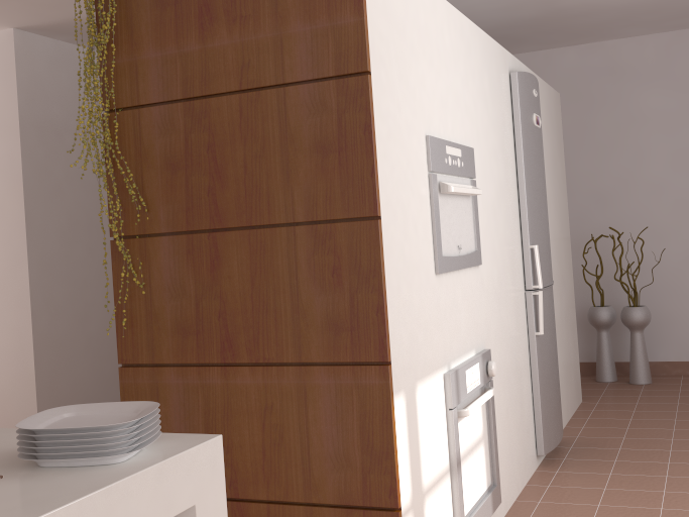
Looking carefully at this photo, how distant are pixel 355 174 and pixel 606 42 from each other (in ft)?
16.0

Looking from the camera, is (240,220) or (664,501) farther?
(664,501)

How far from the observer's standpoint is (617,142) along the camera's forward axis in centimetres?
673

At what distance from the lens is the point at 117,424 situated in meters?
1.47

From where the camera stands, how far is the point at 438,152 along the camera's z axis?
3.01 metres

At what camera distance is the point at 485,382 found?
3387mm

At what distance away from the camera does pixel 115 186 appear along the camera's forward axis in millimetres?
2776

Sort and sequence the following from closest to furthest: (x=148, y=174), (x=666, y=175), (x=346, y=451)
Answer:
(x=346, y=451), (x=148, y=174), (x=666, y=175)

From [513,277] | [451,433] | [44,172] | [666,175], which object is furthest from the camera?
[666,175]

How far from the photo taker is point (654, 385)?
6310 millimetres

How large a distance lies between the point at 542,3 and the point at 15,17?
3.09m

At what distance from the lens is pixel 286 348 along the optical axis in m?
2.58

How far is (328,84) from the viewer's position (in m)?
2.50

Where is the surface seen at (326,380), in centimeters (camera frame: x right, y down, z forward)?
(-5, 34, 254)

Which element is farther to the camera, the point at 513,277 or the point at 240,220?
the point at 513,277

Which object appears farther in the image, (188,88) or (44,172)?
(44,172)

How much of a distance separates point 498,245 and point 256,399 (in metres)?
1.61

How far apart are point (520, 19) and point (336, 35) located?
366 centimetres

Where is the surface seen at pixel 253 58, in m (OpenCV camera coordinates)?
(-0.26, -0.58, 2.58)

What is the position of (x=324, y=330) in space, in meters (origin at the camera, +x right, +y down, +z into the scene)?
(-0.06, 0.20, 2.53)

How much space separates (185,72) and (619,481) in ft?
8.78

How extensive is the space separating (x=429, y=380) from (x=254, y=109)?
0.99m

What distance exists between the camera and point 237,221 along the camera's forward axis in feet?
8.60
